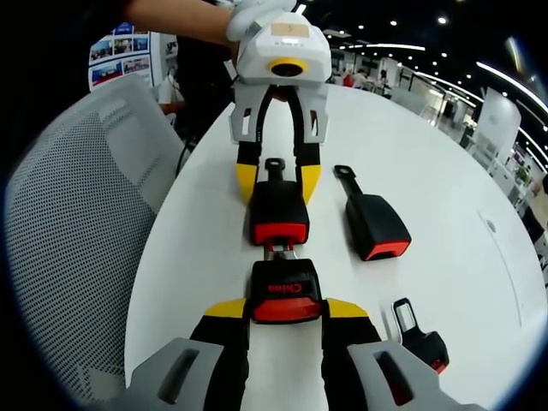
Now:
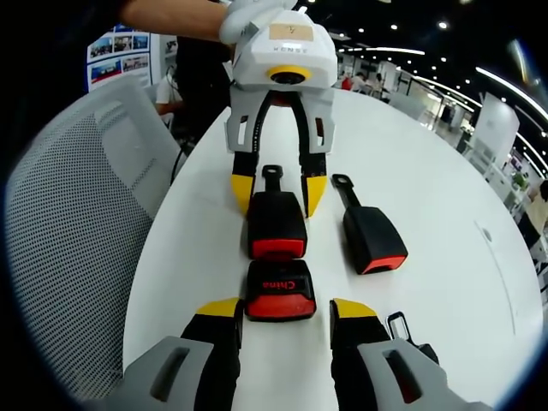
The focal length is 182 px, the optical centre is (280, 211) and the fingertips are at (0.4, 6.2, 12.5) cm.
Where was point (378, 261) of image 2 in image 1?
[381, 247]
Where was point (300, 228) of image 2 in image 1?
[302, 213]
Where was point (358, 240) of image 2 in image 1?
[361, 226]
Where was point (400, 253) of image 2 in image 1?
[403, 239]
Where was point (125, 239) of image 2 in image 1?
[128, 235]
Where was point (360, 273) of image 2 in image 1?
[364, 259]
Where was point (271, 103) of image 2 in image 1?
[272, 96]
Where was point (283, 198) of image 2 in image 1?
[286, 186]
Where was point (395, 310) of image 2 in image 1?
[400, 297]
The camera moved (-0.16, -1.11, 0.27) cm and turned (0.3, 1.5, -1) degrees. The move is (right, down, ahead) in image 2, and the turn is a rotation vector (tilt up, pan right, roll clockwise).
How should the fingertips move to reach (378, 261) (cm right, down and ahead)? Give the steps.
In image 1: (381, 247)
Lens distortion: too large to triangulate
Estimated depth ≈ 13.9 cm
Right of the camera ≈ 8.5 cm
Down from the camera ≈ 4.4 cm
From the fingertips = (right, down, depth) - fingertips = (8.5, 4.4, 13.9) - (0.4, 6.2, 12.5) = (8.1, -1.8, 1.4) cm
Would the fingertips close on that exact spot? no
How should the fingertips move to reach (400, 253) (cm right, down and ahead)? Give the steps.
In image 1: (403, 239)
Lens distortion: too large to triangulate
Estimated depth ≈ 14.0 cm
Right of the camera ≈ 11.2 cm
Down from the camera ≈ 3.9 cm
From the fingertips = (right, down, depth) - fingertips = (11.2, 3.9, 14.0) - (0.4, 6.2, 12.5) = (10.8, -2.3, 1.5) cm
Would the fingertips close on that exact spot? no
